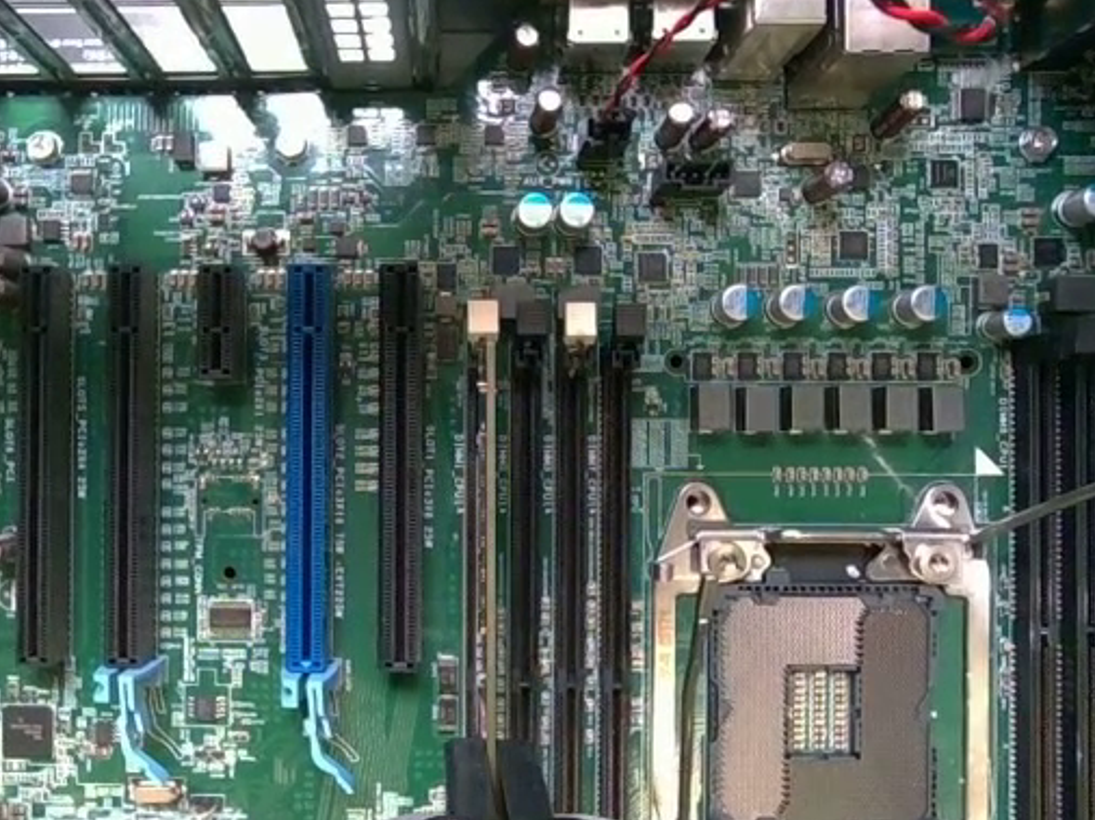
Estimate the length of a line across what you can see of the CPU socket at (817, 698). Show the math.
True size ≈ 7.8 cm
Endpoints: (650, 698), (994, 698)
Size in the image = 994 - 650 = 344 px
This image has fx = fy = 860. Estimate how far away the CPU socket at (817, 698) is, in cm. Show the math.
Distance = focal length * true size / size in the image = 860 * 7.8 / 344 = 19.5 cm
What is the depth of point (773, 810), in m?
0.191
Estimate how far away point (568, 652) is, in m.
0.193
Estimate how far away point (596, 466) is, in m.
0.194
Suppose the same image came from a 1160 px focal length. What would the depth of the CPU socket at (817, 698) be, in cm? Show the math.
Distance = focal length * true size / size in the image = 1160 * 7.8 / 344 = 26.3 cm
